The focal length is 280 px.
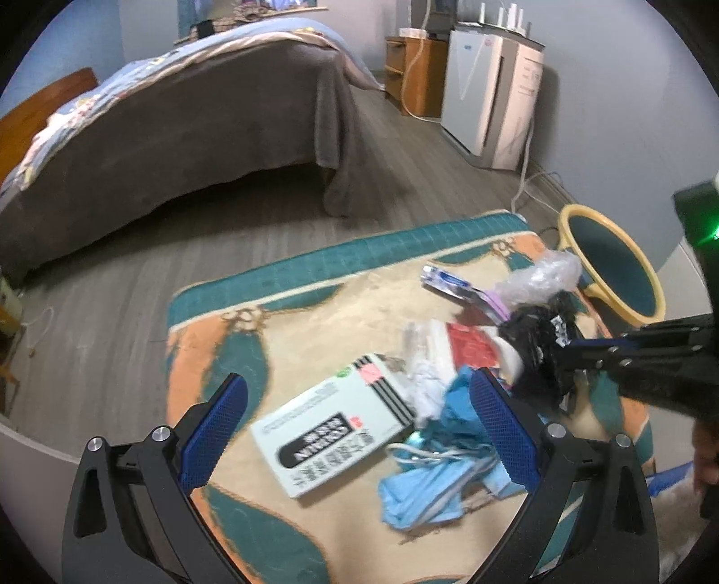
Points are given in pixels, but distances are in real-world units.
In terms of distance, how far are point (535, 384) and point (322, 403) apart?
0.563 ft

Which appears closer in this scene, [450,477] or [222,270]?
[450,477]

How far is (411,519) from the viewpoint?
0.140m

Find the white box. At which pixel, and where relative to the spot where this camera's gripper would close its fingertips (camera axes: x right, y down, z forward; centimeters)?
[331, 427], offset (-2.2, 6.7, 6.8)

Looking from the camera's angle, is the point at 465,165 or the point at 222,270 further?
the point at 465,165

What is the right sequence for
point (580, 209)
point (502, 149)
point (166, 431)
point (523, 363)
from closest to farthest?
point (166, 431), point (523, 363), point (580, 209), point (502, 149)

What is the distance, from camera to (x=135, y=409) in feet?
1.341

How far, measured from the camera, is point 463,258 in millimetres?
319

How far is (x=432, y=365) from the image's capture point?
22.0cm

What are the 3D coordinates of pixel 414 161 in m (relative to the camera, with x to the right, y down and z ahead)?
(0.206, -0.518, 0.954)

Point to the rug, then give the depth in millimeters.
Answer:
[314, 309], 280 millimeters

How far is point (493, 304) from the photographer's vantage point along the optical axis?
240 mm

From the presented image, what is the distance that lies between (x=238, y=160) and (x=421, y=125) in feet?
3.441

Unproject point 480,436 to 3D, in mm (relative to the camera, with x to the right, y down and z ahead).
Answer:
(79, 93, 154)

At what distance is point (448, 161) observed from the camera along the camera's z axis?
974mm

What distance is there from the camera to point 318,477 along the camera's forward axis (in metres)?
0.173

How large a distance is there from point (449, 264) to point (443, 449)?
21.4 centimetres

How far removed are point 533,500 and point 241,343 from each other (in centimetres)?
26.8

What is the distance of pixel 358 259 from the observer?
0.311 m
